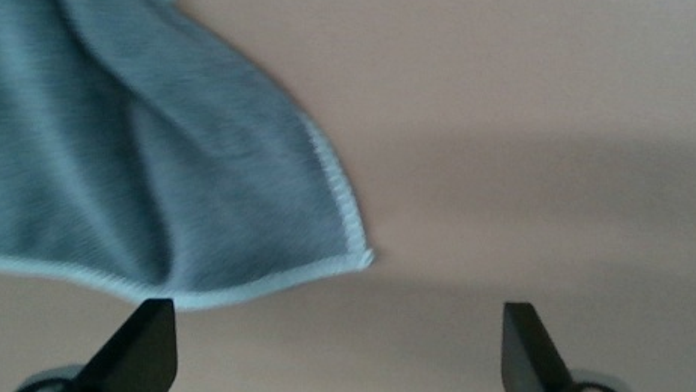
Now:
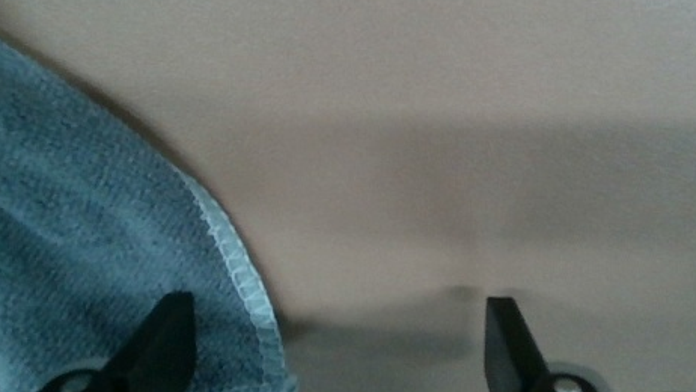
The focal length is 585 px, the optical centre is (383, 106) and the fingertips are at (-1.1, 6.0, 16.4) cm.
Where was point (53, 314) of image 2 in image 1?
[212, 202]
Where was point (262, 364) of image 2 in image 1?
[348, 242]
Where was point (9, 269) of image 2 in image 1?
[186, 170]
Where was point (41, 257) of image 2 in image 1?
[205, 164]
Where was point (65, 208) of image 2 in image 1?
[224, 131]
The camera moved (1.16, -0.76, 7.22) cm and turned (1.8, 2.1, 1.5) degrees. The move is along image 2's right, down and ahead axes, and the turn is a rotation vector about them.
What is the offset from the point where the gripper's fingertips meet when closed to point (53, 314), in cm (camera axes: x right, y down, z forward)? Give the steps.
Match in image 1: (212, 202)
Lens distortion: small
With the camera's turn undone = (212, 202) rotated by (-1.8, -2.1, -1.5) degrees = (190, 227)
Shift in x = 190 − 53 = 137 px
Pixels from centre = 190 − 383 = -193 px
Depth = (focal length × move right − pixels from centre × move ahead) ÷ shift = (585 × 1.16 − (-193) × 7.22) ÷ 137 = (678.6 − (-1393.46)) ÷ 137 = 2072.06 ÷ 137 = 15.1 cm
Right of the camera = (x − centre x) × depth ÷ focal length = (53 − 383) × 15.1 ÷ 585 = -8.5 cm
Down from the camera = (y − centre y) × depth ÷ focal length = (314 − 106) × 15.1 ÷ 585 = 5.4 cm
From the fingertips = (right, down, depth) − fingertips = (-8.5, 5.4, 15.1) − (-1.1, 6.0, 16.4) = (-7.4, -0.6, -1.3) cm
Between the fingers? no
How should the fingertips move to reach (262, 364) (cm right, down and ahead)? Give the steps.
Match in image 1: (348, 242)
Lens distortion: small
With the camera's turn undone = (348, 242) rotated by (-1.8, -2.1, -1.5) degrees = (330, 263)
Shift in y = 263 − 364 = -101 px
Pixels from centre = 263 − 106 = 157 px
Depth = (focal length × move down − pixels from centre × move ahead) ÷ shift = (585 × (-0.76) − 157 × 7.22) ÷ (-101) = (-444.6 − 1133.54) ÷ (-101) = -1578.14 ÷ (-101) = 15.6 cm
Right of the camera = (x − centre x) × depth ÷ focal length = (262 − 383) × 15.6 ÷ 585 = -3.2 cm
Down from the camera = (y − centre y) × depth ÷ focal length = (364 − 106) × 15.6 ÷ 585 = 6.9 cm
From the fingertips = (right, down, depth) − fingertips = (-3.2, 6.9, 15.6) − (-1.1, 6.0, 16.4) = (-2.1, 0.9, -0.8) cm
Between the fingers? maybe
